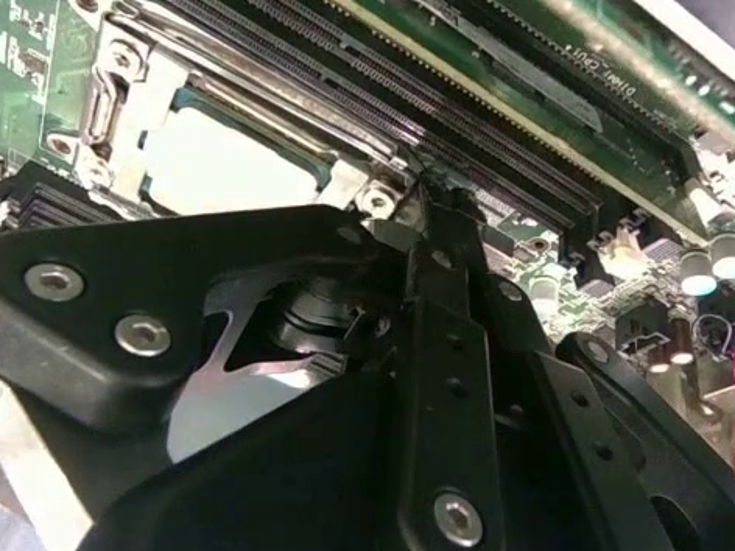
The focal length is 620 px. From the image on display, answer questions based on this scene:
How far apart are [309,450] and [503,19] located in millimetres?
91

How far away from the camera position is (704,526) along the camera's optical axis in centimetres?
8.8

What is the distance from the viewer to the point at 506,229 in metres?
0.164

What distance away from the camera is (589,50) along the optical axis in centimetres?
12.0

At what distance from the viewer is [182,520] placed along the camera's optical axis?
0.059 meters

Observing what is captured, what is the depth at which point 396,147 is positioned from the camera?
0.149 meters

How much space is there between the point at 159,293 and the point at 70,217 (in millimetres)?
145

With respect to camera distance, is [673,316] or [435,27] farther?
[673,316]

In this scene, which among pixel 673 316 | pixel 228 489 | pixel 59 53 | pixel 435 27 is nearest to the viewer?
pixel 228 489

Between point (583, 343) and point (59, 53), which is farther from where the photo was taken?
point (59, 53)

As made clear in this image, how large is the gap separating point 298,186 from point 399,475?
10.6cm

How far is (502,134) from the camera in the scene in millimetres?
136

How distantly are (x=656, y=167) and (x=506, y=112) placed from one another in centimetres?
4.0

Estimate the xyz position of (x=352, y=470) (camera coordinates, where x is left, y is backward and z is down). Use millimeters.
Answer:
(2, -72, 22)

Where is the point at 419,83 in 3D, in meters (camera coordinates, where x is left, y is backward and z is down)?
(-0.011, -0.132, -0.042)

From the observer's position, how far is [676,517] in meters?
0.090

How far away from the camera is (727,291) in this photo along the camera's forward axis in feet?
0.521

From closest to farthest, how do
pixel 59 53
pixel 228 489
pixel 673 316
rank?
1. pixel 228 489
2. pixel 59 53
3. pixel 673 316

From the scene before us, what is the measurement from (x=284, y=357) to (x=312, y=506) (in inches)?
1.71

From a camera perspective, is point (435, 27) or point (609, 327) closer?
point (435, 27)

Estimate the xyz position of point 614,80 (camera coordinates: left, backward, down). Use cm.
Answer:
(-5.1, -12.3, -4.0)

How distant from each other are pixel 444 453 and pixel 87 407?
4.0cm

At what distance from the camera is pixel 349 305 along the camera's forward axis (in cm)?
11.1
